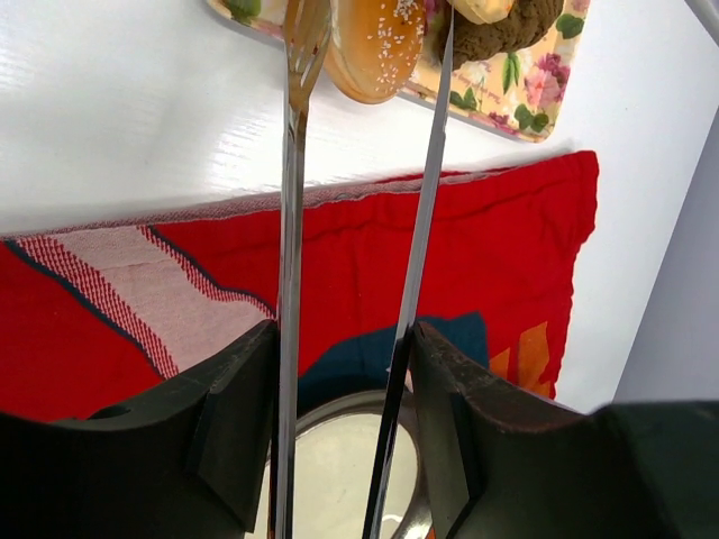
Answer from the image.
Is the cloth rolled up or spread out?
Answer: Spread out
The table at [135, 112] is less than 10 centimetres from camera, true?
Answer: no
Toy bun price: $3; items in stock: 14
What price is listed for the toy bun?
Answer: The toy bun is listed at $3.
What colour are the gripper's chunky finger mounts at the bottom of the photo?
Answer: Black
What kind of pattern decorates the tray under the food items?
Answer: It has a floral pattern with pink flowers and green leaves.
